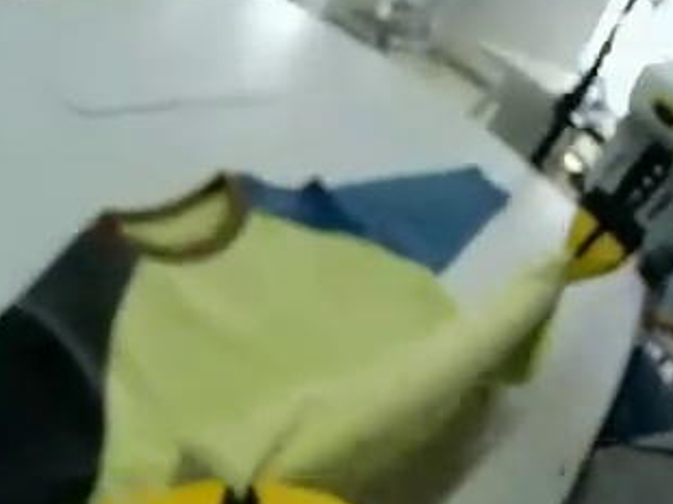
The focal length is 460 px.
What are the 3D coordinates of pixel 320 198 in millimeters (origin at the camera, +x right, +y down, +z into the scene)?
(-15, -52, 452)

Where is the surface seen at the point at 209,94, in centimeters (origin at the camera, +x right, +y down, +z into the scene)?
(-15.4, -20.3, 55.2)

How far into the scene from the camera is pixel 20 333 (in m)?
0.229

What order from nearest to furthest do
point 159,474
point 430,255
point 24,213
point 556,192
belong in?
1. point 159,474
2. point 24,213
3. point 430,255
4. point 556,192

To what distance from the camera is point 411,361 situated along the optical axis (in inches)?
6.82

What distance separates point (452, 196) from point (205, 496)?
54.2 cm

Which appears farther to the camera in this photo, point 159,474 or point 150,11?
point 150,11

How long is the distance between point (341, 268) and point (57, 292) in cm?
22.8

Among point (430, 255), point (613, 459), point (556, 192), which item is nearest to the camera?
point (613, 459)

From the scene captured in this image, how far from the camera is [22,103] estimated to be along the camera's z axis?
1.321 ft

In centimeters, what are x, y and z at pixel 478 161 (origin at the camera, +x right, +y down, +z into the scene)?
(23.8, -14.8, 73.2)

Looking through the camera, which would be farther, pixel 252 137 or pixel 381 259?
pixel 252 137

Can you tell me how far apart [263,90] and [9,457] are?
55.7 centimetres

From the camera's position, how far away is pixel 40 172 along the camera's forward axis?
34.1 centimetres

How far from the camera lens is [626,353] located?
52.3 cm

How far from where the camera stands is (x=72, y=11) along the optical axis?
643 mm

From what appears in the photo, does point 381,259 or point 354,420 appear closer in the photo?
point 354,420

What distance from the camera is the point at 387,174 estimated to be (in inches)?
22.19

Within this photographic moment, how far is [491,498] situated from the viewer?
293mm

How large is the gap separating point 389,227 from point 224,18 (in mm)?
622

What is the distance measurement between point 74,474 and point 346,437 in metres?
0.156

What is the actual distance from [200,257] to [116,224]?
0.071 m

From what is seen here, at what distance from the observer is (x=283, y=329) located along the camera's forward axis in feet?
1.054
